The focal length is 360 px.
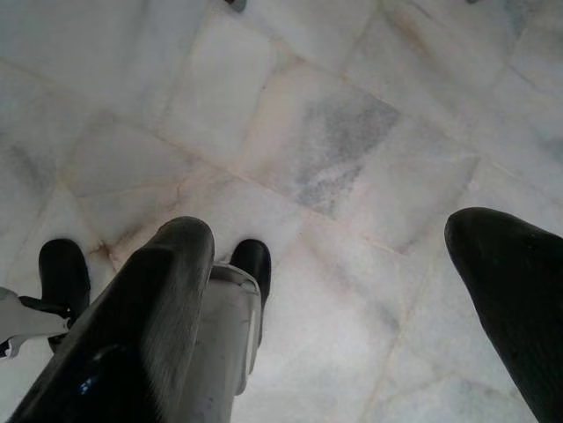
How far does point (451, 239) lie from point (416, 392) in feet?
2.245

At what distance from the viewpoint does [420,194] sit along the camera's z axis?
2.213 ft

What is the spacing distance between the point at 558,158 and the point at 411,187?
31.6cm

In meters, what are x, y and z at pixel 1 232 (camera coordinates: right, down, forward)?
(-0.474, 0.042, 0.601)

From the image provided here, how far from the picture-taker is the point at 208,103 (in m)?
0.644

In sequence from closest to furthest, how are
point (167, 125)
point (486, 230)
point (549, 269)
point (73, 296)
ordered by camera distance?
1. point (549, 269)
2. point (486, 230)
3. point (73, 296)
4. point (167, 125)

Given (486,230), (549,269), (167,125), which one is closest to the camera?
(549,269)

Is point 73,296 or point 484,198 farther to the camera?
point 484,198

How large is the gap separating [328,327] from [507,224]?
0.606 m

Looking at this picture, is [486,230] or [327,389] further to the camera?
[327,389]

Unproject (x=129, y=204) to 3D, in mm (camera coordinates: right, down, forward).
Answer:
(-266, -4, 624)

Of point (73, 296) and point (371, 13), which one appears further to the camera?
point (371, 13)

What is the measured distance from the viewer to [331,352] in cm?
64.7

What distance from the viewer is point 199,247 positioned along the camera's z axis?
3.58 inches

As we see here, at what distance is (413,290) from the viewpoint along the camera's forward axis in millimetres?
666

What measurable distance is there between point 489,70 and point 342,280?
506 millimetres

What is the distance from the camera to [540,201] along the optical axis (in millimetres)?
700

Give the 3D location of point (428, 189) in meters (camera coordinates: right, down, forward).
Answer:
(0.281, -0.035, 0.677)

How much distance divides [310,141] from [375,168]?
0.436 ft

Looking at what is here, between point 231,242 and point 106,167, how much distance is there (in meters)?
0.255

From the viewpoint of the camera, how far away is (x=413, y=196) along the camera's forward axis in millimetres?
673

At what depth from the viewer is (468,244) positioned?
0.089 meters

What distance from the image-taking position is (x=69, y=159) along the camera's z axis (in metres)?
0.616
